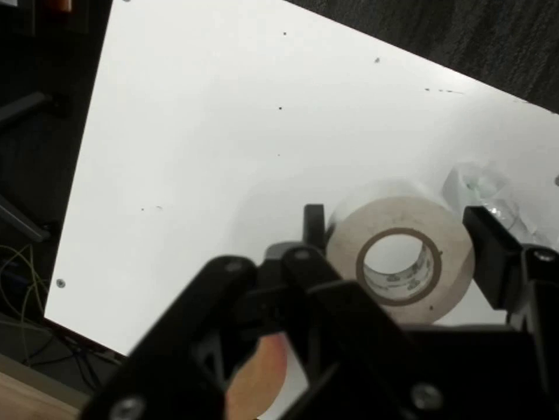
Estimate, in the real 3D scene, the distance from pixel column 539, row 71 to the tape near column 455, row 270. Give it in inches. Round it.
It's about 39 inches.
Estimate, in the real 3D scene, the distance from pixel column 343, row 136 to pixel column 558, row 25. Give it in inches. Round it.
It's about 36 inches.
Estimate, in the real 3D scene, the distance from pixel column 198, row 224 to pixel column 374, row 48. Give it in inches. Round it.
It's about 7 inches.
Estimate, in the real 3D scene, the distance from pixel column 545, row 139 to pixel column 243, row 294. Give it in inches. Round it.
It's about 9 inches.
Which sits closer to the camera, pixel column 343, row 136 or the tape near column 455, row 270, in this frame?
Pretty sure it's the tape near column 455, row 270.
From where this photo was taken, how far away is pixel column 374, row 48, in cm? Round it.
Maybe 26 centimeters.
